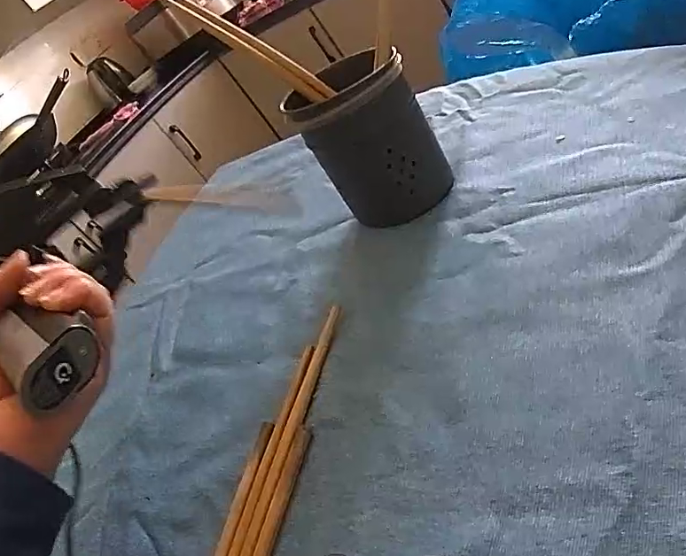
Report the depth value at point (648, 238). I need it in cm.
24.2
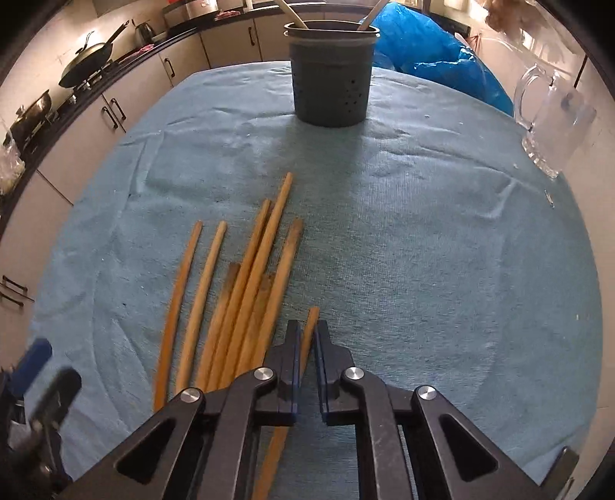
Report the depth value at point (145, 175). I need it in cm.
19.1
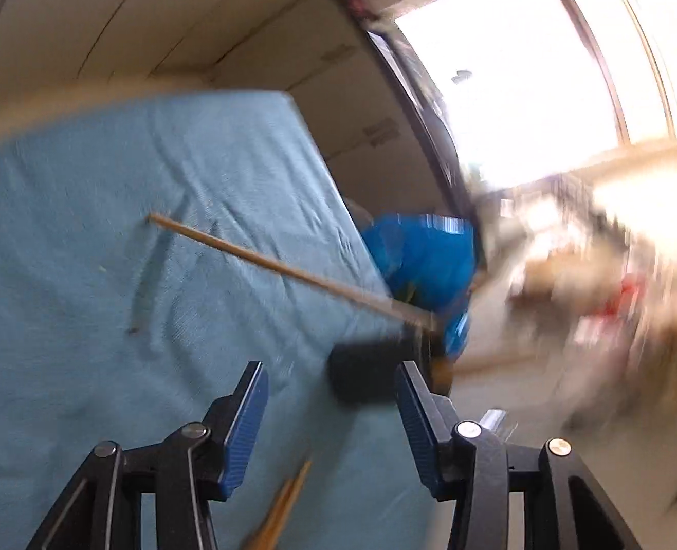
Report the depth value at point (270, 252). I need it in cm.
26.1
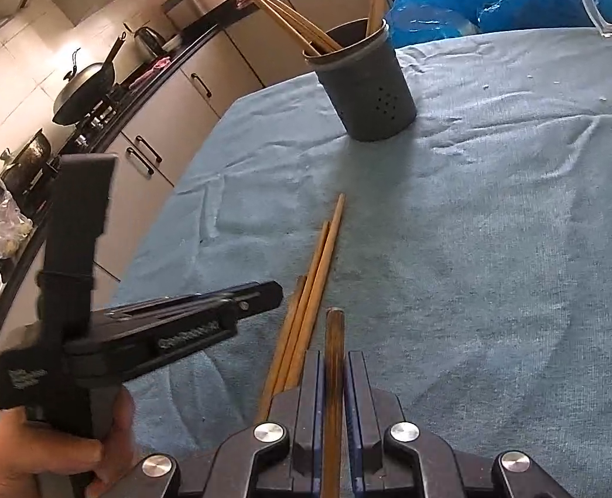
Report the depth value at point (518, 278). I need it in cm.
18.6
